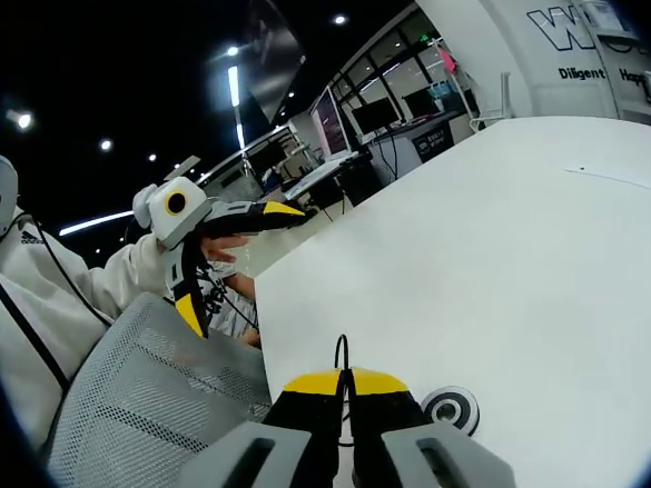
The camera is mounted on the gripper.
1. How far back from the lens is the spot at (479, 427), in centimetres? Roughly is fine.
About 9 cm.
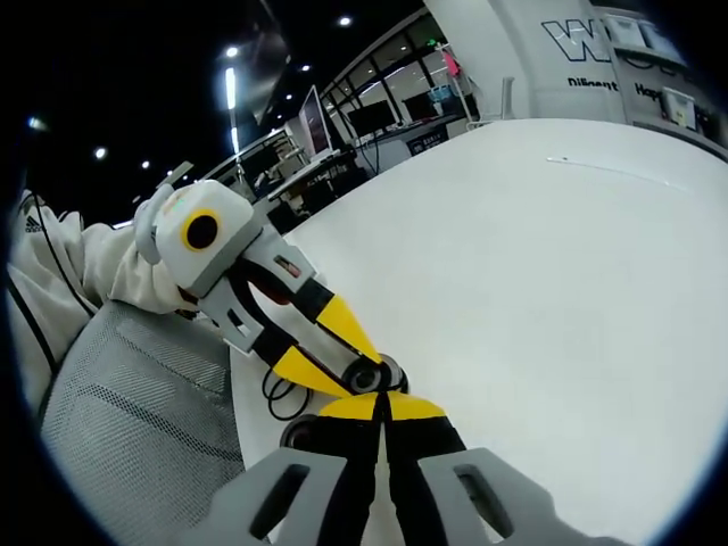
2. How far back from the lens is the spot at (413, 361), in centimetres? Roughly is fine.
About 16 cm.
